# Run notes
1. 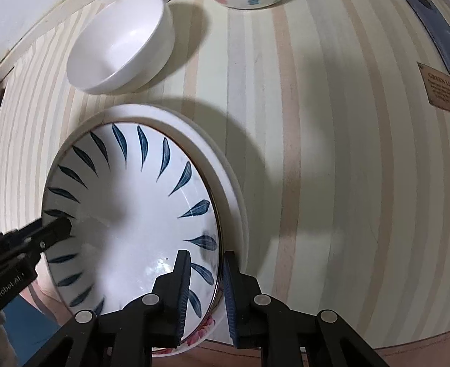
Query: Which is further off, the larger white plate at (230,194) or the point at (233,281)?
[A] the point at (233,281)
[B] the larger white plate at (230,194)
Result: [B]
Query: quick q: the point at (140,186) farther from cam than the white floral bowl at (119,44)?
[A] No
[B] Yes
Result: [A]
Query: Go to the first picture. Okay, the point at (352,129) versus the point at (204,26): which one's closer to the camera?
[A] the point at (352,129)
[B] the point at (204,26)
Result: [A]
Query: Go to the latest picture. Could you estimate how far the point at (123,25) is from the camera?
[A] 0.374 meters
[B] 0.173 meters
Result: [B]
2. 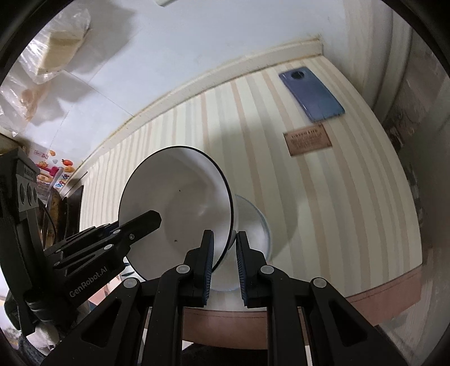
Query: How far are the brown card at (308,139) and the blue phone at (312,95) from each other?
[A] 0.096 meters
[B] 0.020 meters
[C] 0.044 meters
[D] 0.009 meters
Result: [A]
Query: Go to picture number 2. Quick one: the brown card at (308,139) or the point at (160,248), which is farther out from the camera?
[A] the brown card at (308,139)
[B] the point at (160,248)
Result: [A]
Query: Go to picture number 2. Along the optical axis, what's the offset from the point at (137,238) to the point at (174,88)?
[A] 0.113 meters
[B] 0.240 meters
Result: [B]
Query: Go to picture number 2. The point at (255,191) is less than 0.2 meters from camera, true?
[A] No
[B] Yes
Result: [A]
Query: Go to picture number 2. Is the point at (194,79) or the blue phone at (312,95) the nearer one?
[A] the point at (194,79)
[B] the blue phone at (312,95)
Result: [B]
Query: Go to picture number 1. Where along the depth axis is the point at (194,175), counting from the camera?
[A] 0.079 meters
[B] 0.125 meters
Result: [B]
